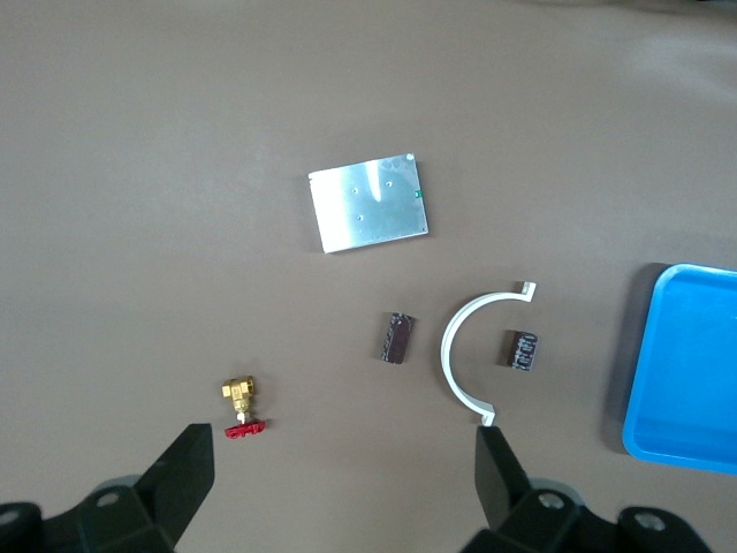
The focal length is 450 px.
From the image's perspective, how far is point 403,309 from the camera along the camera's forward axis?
59.4 centimetres

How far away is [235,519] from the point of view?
0.619m

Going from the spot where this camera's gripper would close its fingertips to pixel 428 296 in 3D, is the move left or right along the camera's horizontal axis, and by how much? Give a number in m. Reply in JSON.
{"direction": "right", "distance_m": 0.086}

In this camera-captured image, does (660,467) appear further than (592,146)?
Yes

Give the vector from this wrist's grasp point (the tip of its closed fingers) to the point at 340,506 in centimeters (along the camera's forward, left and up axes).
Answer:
(45.4, 3.4, -25.1)

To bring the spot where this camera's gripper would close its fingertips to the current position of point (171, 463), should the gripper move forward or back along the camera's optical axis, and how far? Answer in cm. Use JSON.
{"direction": "back", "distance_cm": 4.3}

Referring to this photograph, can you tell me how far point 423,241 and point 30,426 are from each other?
1.934ft

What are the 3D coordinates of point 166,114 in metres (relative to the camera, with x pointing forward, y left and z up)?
(0.569, 0.264, 0.214)

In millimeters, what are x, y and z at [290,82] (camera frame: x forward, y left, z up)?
(567, 104, 254)

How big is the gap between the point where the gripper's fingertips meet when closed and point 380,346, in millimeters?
436

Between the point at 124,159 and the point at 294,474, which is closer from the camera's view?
the point at 124,159

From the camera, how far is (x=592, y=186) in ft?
1.907

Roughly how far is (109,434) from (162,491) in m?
0.597

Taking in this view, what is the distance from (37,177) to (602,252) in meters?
0.747

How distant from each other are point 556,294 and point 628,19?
36.2cm

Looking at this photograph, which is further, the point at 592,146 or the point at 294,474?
the point at 294,474

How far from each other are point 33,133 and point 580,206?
2.348 feet

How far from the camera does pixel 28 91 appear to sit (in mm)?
565

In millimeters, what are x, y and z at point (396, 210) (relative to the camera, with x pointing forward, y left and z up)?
(544, -30, 87)

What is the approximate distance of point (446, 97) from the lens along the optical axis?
22.44 inches

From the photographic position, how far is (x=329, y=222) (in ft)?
1.785

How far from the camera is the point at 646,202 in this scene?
0.584m

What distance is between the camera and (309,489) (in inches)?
24.24

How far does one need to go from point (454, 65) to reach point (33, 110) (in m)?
0.541

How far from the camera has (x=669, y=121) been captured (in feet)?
1.887
